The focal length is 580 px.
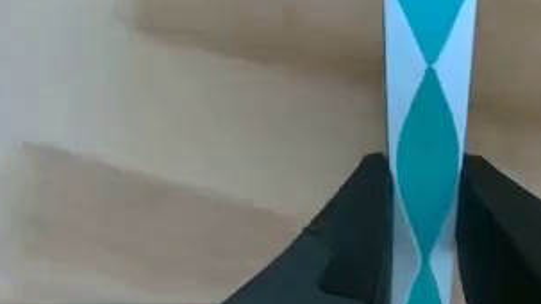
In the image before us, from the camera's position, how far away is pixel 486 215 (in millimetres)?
81

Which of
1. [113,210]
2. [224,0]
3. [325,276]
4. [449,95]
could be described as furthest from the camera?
[113,210]

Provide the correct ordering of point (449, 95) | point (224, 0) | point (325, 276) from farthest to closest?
1. point (224, 0)
2. point (449, 95)
3. point (325, 276)

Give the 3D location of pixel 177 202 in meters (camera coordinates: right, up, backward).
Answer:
(-0.020, -0.011, -0.138)

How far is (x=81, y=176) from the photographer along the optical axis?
0.143m

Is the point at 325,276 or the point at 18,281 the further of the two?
the point at 18,281

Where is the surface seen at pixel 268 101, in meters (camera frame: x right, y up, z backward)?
(0.000, 0.011, -0.123)

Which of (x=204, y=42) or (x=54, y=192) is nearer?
(x=204, y=42)

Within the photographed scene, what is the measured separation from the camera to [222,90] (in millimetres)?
125

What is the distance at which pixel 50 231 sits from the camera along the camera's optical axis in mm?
151

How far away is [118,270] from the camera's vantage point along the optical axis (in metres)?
0.150

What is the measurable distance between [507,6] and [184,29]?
65 millimetres

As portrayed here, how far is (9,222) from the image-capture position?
154mm

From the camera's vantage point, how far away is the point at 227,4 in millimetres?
118

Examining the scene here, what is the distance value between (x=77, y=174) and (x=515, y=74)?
0.099 meters

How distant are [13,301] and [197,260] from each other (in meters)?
0.052

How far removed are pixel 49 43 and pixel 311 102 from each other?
5.9 cm

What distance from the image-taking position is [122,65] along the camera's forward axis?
0.427ft

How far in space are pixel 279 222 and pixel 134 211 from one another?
3.4 centimetres

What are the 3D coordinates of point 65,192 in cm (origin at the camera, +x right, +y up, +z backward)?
(-4.6, -0.9, -14.6)

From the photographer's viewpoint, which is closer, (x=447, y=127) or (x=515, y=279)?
(x=515, y=279)

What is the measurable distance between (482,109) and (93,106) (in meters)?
0.084

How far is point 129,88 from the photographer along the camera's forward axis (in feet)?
0.432
